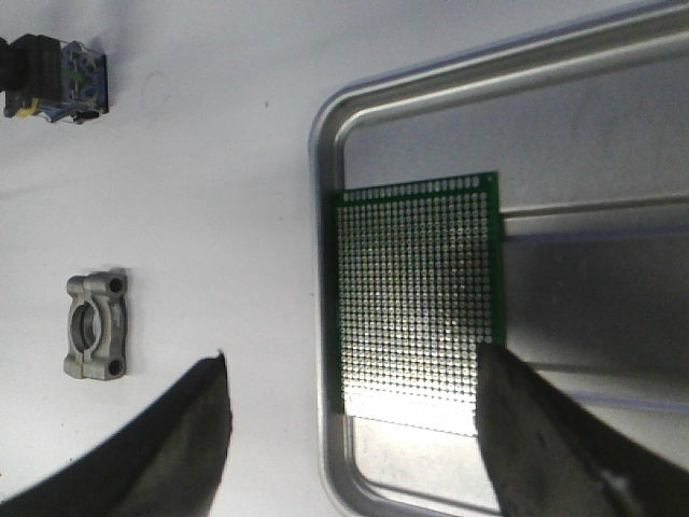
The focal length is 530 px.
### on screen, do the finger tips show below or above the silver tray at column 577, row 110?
below

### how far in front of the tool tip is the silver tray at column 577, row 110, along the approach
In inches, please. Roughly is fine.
2 inches

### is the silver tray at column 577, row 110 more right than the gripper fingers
yes

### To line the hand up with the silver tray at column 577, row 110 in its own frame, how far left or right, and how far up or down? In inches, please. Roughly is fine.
right: 2 inches and up: 2 inches

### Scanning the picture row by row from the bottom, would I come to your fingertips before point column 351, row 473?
no

